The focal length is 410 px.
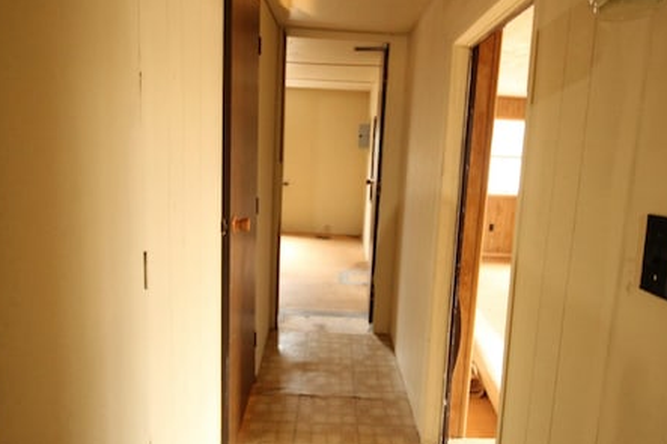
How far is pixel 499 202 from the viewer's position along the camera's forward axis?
567 centimetres

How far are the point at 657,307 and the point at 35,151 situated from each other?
1.03m

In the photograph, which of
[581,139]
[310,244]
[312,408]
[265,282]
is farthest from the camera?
[310,244]

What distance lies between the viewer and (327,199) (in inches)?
286

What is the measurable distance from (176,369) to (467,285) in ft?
4.59

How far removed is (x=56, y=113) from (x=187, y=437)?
118cm

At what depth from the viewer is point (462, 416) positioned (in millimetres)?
2185

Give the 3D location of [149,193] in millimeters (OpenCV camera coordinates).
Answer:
(-474, -73, 1073)

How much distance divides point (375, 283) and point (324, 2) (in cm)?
218

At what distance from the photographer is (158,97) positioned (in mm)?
1114

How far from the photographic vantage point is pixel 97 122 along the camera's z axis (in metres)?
0.83

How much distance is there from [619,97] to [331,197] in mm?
6547

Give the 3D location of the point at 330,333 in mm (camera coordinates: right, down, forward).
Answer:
(-20, 939, 3441)

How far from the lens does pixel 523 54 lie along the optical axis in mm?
3223

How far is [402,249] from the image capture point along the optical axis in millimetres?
3011

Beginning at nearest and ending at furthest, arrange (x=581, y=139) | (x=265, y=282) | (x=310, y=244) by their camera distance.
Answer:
(x=581, y=139), (x=265, y=282), (x=310, y=244)

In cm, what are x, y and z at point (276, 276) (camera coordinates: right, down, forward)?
(-45, 44, 330)

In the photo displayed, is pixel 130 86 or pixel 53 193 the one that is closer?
pixel 53 193

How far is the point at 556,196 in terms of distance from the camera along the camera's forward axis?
0.98 m

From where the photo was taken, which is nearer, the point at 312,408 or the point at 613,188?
the point at 613,188

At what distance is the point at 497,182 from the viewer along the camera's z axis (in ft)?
18.7

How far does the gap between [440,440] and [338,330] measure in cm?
150

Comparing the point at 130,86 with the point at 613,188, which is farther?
the point at 130,86
